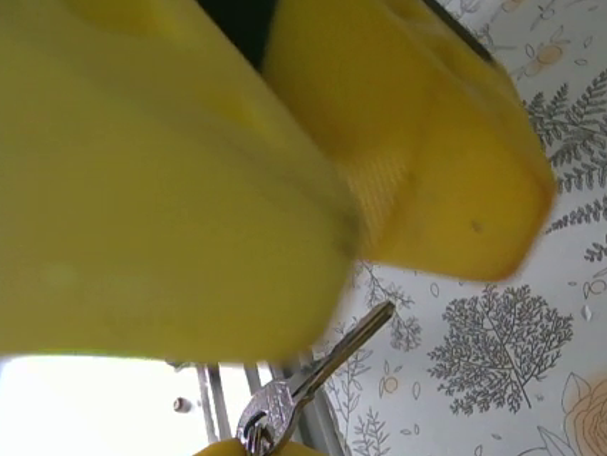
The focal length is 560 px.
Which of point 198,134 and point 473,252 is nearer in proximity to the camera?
point 198,134

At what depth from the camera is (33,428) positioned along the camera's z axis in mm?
478

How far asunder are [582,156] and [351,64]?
219 mm

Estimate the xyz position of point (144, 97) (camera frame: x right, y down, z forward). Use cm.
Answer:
(-1.1, -0.9, 3.8)

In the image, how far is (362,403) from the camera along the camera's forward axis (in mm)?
279

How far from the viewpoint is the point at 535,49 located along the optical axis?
32.1 centimetres

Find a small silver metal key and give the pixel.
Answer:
[315,371]

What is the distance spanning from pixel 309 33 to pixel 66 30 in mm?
61

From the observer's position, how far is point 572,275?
247 millimetres

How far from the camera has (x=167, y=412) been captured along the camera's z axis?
36.9 centimetres

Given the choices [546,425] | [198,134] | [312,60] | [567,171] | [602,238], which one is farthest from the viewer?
[567,171]

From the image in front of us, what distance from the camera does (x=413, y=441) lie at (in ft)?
0.830

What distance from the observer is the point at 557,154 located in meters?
0.280

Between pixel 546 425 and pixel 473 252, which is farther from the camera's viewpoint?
pixel 546 425

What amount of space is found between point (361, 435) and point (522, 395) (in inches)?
3.09

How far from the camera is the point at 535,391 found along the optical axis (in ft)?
0.761

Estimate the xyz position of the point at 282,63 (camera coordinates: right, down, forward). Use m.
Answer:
(-0.004, -0.028, 0.098)

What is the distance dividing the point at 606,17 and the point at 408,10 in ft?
0.845
